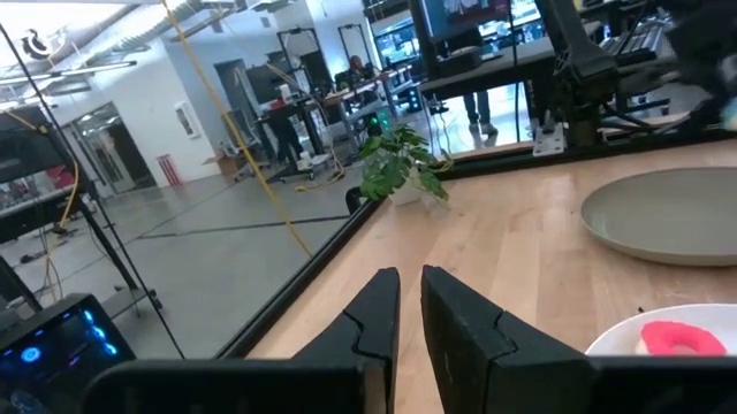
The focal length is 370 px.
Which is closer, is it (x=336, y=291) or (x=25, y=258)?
(x=336, y=291)

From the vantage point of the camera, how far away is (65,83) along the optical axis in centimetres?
478.4

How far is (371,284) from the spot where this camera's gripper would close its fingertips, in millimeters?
22

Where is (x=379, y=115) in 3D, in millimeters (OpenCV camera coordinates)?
(97, -1161, 4514)

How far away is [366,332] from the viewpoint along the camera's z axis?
6.6cm

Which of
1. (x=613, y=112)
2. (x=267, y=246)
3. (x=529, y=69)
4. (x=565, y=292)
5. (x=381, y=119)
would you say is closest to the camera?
(x=565, y=292)

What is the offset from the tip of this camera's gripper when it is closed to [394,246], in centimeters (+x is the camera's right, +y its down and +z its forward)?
(2.7, 3.7, 48.8)

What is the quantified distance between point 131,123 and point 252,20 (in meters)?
2.24

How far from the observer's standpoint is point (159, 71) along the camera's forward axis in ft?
17.03

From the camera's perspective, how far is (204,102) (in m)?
5.41

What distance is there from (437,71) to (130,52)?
537.9cm

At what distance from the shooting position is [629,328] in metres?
0.29

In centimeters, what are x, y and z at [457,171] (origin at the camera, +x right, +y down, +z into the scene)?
(18.1, -8.3, 78.4)

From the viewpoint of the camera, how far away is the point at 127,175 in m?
5.19

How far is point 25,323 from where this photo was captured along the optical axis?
1810mm

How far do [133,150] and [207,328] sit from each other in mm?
4108

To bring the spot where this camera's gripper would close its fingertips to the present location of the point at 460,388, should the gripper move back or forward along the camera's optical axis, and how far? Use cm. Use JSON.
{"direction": "back", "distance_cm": 3.6}

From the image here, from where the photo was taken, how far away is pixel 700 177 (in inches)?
18.06

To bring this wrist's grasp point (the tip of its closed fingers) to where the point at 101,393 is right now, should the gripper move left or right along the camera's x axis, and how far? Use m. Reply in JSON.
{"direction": "left", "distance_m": 0.036}

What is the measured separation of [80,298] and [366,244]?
6.716 ft

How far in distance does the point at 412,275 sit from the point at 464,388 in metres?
0.44

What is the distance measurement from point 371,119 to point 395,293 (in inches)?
179.82

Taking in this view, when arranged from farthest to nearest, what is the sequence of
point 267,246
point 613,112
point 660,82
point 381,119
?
point 381,119, point 267,246, point 613,112, point 660,82

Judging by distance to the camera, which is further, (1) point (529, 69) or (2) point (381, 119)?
(2) point (381, 119)

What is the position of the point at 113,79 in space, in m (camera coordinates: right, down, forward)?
(-3.539, -1.806, 5.059)

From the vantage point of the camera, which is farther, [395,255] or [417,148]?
[417,148]

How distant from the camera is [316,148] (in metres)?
4.71
